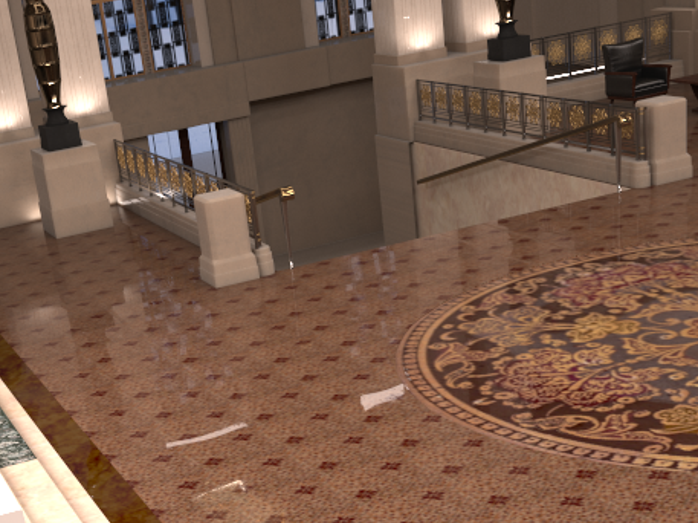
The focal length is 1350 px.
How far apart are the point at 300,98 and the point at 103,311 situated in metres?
14.1

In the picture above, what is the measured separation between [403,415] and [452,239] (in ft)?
15.3

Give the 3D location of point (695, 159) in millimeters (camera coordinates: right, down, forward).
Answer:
(3763, -1051, 15580)

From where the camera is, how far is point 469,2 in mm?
19311

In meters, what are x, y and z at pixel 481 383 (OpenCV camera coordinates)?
(0.92, 0.84, 9.44)

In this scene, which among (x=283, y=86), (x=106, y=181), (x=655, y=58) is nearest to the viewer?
(x=106, y=181)

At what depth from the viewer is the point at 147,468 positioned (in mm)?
8545

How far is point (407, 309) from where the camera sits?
11.3 m

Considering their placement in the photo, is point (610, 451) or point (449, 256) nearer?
point (610, 451)

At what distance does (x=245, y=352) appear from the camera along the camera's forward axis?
35.1ft

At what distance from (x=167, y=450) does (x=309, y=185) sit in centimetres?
1787

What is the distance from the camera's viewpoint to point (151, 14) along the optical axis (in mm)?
24976

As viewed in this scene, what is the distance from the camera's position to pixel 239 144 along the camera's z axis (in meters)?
25.1

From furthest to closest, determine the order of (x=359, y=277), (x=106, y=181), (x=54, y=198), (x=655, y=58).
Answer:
(x=655, y=58) → (x=106, y=181) → (x=54, y=198) → (x=359, y=277)

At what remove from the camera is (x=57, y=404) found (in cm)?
999

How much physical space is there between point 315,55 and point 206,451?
1734 centimetres

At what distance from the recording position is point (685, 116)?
14.6 m

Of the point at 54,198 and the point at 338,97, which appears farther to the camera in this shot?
the point at 338,97

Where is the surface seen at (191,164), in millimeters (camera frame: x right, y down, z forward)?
(-2890, -1751, 25213)

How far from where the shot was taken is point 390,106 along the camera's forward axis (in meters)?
19.4

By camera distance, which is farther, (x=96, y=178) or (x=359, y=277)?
(x=96, y=178)

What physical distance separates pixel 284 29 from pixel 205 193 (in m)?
12.9

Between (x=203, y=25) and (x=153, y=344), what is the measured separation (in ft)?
47.5
